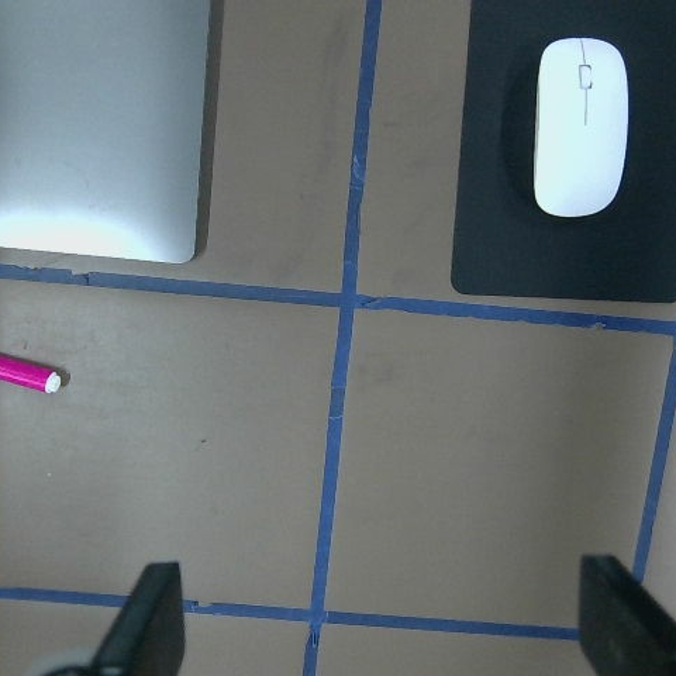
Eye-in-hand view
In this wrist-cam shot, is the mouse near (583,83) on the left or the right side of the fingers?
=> right
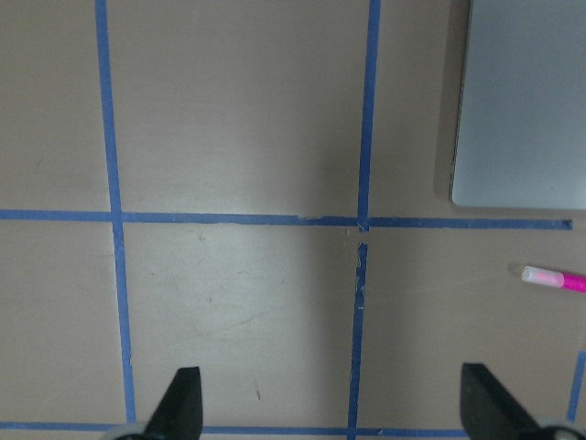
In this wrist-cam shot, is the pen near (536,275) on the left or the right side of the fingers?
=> right
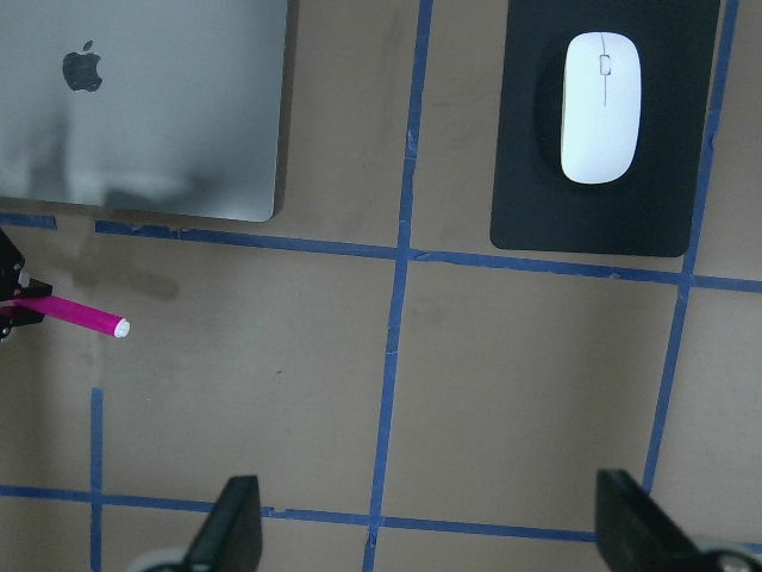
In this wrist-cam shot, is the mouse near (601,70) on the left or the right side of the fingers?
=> right
